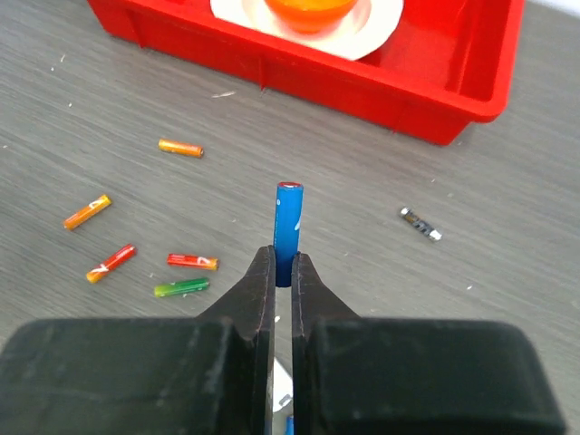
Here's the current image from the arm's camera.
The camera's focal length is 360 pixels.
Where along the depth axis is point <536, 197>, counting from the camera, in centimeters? about 34.8 cm
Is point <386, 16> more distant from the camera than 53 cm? no
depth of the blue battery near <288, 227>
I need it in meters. about 0.139 m
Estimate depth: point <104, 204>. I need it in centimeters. about 31.8 cm
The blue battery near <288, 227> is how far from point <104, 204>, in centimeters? about 24.5 cm
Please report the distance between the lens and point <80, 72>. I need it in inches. about 14.9 in
